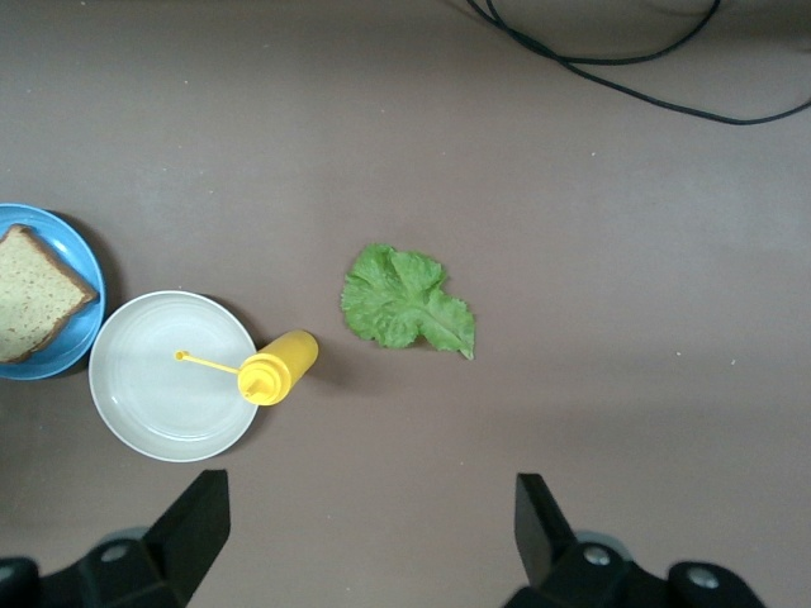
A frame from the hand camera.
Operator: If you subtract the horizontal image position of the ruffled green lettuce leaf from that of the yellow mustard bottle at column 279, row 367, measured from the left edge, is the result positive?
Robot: No.
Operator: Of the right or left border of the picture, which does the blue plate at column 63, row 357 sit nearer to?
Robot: Left.
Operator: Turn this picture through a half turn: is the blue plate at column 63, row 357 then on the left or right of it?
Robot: Right.
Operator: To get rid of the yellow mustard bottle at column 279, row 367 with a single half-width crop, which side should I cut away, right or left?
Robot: Left.
